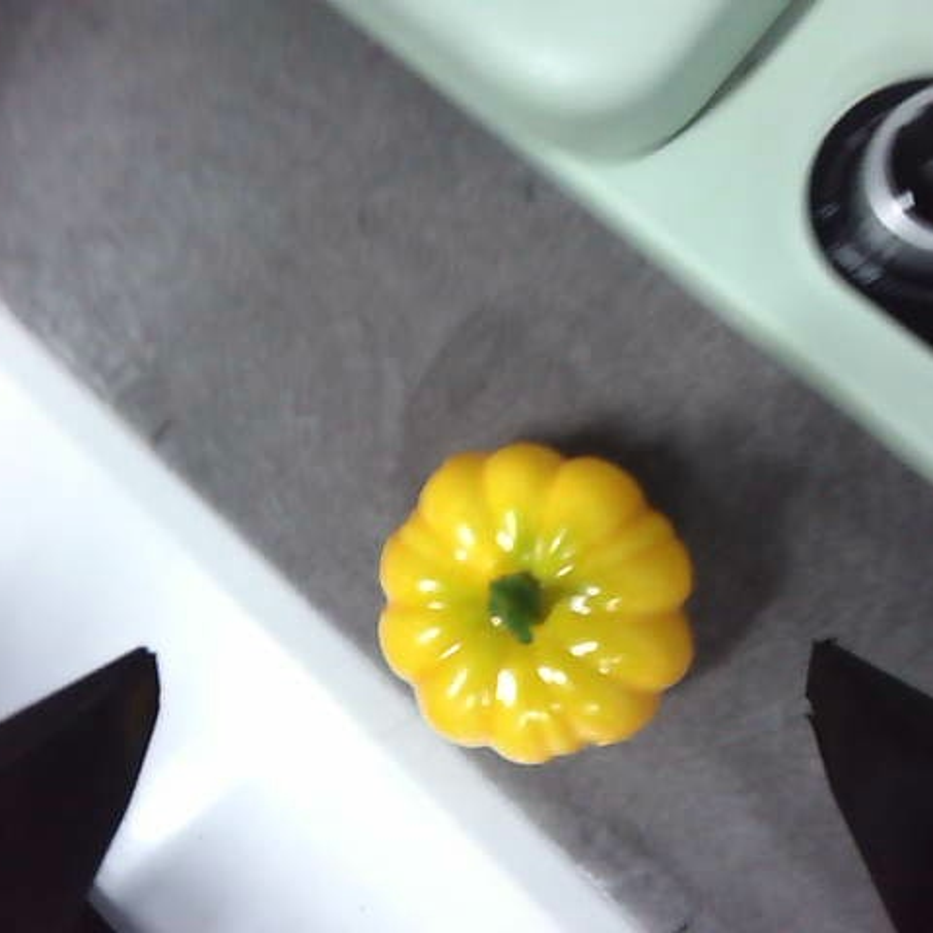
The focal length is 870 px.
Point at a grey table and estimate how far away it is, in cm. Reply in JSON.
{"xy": [236, 292], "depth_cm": 28.4}
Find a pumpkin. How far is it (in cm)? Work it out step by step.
Position in the image: (535, 601)
Edges: (536, 446), (536, 762)
Size in pixels = 762 - 446 = 316 px
Actual size ~ 7.6 cm
Depth = focal length * actual size / size in pixels = 870 * 7.6 / 316 = 20.9 cm
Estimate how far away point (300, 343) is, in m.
0.28
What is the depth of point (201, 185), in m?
0.29
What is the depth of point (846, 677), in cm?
10.9
